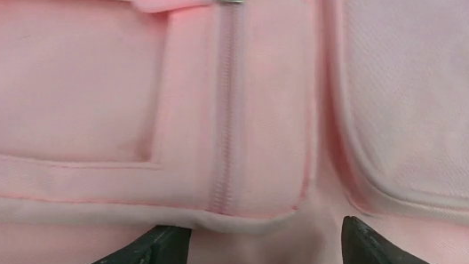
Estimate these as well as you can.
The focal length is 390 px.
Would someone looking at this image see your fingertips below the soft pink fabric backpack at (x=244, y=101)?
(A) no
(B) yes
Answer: B
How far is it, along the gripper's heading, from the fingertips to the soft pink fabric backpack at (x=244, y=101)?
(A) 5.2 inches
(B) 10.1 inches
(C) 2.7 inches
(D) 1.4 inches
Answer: D
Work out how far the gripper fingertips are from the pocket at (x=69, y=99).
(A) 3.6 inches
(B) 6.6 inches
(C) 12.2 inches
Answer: A
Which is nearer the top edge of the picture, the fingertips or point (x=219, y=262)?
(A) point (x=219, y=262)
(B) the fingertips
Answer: B
